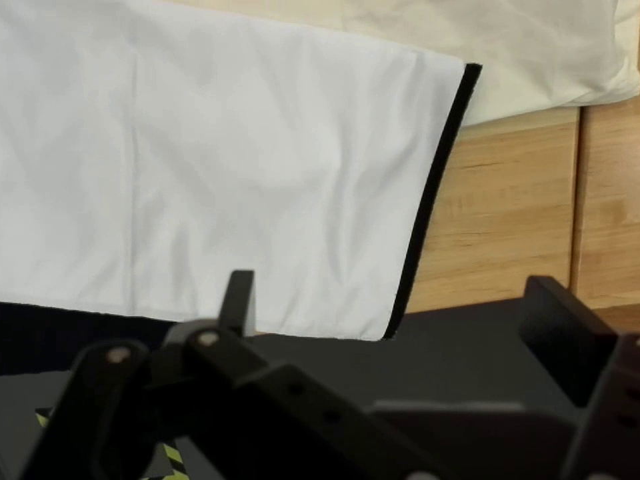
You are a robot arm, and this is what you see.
Q1. What depth does the camera see the light wooden table seen at 501,213 at? Report lengths in cm.
A1. About 47.0 centimeters.

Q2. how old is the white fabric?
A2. can't tell from a photo

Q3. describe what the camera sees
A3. A black gripper is over a wooden surface with a black-edged white cloth, a cream cloth behind it, and a dark grey area in front.

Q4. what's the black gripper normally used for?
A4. grasping and moving objects

